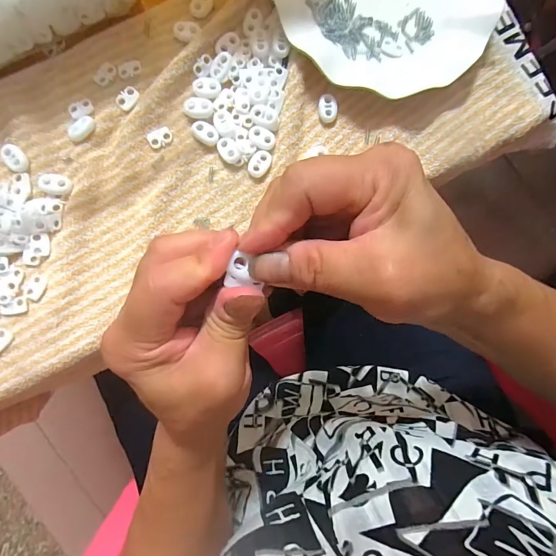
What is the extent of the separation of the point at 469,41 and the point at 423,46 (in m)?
0.035

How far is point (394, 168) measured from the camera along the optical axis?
0.138 metres

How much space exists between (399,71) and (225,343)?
26.9 cm

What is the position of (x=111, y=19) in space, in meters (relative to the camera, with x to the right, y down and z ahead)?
(-0.133, -0.207, 0.284)

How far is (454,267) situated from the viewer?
0.139 m

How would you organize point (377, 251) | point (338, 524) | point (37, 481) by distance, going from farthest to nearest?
1. point (37, 481)
2. point (338, 524)
3. point (377, 251)

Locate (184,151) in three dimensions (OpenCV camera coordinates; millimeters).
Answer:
(-75, -101, 284)

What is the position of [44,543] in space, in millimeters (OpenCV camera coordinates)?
(-478, 543, 725)

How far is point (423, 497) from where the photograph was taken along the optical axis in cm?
16.9

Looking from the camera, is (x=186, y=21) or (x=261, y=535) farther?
(x=186, y=21)

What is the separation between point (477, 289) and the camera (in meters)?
0.151

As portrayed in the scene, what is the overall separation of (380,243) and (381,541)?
13.4cm

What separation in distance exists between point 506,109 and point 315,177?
0.903ft

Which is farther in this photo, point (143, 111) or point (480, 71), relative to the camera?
point (480, 71)

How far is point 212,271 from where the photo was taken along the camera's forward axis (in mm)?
151

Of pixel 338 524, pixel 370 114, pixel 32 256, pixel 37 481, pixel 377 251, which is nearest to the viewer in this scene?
pixel 377 251

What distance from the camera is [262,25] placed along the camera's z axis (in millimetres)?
290

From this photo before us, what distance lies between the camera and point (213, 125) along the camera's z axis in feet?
0.926

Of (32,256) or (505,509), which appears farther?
(32,256)

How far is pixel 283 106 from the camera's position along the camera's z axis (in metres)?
0.287

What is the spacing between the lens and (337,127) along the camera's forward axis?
296 mm

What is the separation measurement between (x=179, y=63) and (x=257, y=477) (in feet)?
1.097

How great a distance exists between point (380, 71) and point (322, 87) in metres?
0.049
